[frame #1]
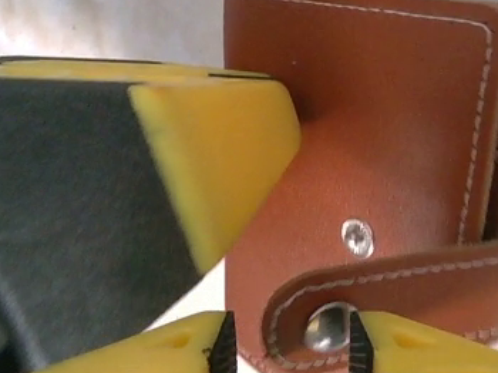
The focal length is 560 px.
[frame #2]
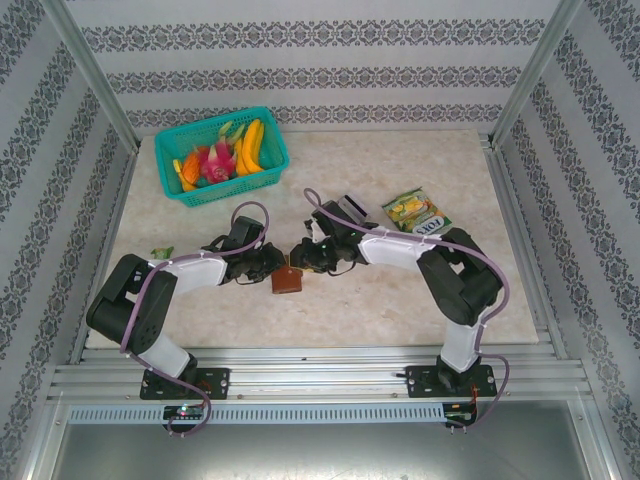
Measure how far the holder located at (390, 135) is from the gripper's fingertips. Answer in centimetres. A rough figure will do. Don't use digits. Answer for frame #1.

four centimetres

